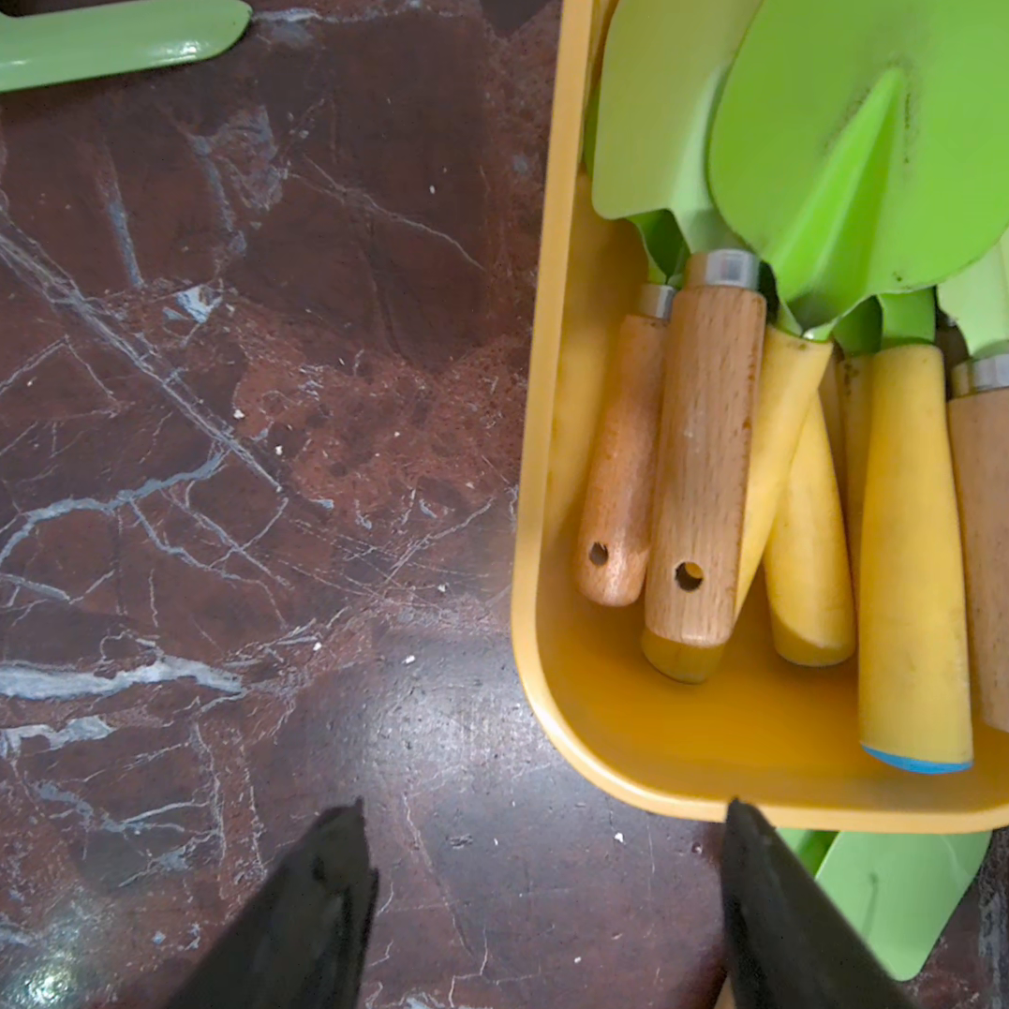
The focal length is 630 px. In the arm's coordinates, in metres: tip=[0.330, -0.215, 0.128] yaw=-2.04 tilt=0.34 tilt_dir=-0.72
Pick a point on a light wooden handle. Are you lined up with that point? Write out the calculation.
Light wooden handle: pixel (1002, 436)
Where the gripper would land: (521, 680)
Gap right in the image ≈ 0.123 m
Gap up in the image ≈ 0.051 m
Image right, in the arm's axes = (cos(yaw), sin(yaw)) = (cos(-2.04), sin(-2.04)) = (-0.452, -0.892)
Image up, in the arm's axes = (-sin(yaw), cos(yaw)) = (0.892, -0.452)
Move = gap right * image right + gap up * image up = 0.123 * (-0.452, -0.892) + 0.051 * (0.892, -0.452) = (-0.010, -0.133) m
New position = tip + move = (0.330, -0.215) + (-0.010, -0.133) = (0.320, -0.348) m
Length of the move = sqrt((-0.010)^2 + (-0.133)^2) = 0.133 m
Lined up (within 0.02 m)? 0.133 >= 0.02, so no
